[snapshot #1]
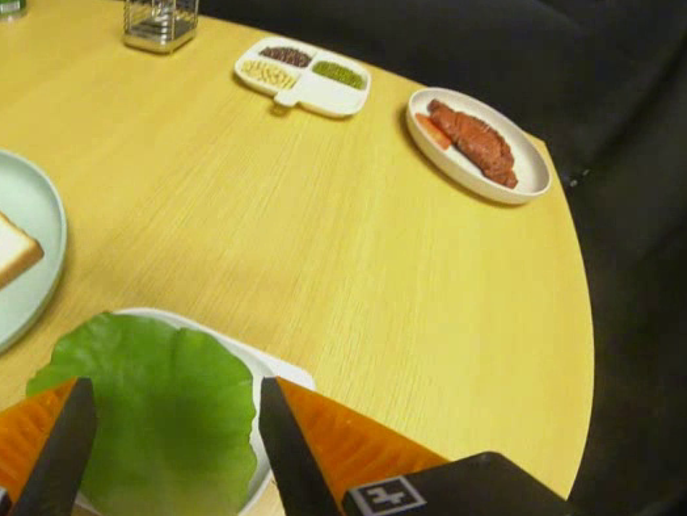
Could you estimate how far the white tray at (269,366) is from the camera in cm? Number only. 25.8
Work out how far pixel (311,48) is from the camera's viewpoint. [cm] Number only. 52.3
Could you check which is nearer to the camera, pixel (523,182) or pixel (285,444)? pixel (285,444)
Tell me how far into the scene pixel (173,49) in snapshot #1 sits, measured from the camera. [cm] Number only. 45.0
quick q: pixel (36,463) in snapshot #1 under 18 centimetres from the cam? Yes
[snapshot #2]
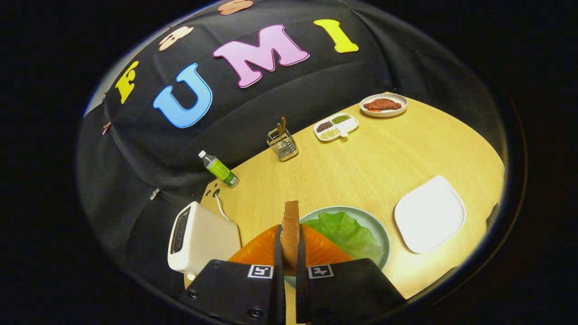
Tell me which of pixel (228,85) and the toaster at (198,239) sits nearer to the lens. toaster at (198,239)
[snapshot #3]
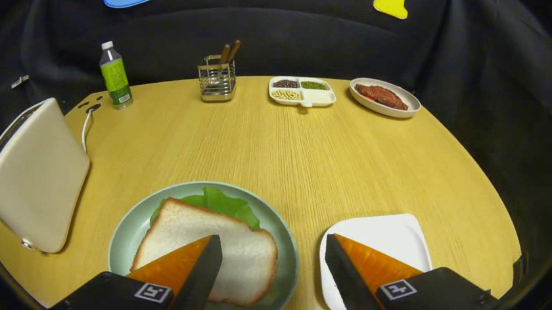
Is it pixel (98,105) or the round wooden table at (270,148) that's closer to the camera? round wooden table at (270,148)
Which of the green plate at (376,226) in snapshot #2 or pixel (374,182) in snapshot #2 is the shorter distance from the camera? green plate at (376,226) in snapshot #2
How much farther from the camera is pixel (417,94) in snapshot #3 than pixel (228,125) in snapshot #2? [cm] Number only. 10.6
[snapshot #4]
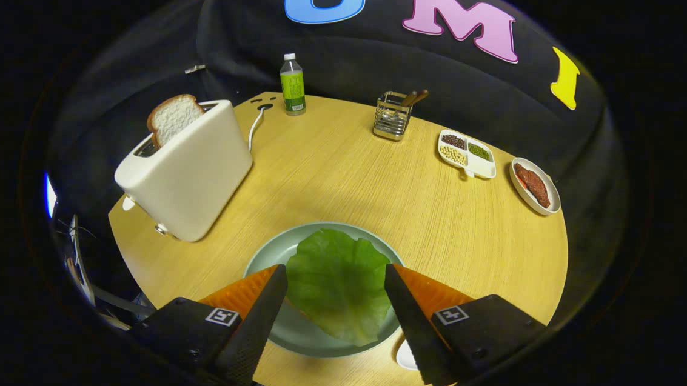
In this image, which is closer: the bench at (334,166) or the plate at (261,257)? plate
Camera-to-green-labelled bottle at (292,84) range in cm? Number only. 44.1
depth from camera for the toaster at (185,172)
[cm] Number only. 19.8
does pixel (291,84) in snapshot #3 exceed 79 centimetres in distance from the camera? No
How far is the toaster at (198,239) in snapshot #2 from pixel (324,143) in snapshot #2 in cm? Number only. 47.5
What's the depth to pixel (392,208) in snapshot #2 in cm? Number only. 22.3
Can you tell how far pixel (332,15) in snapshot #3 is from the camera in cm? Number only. 50.3
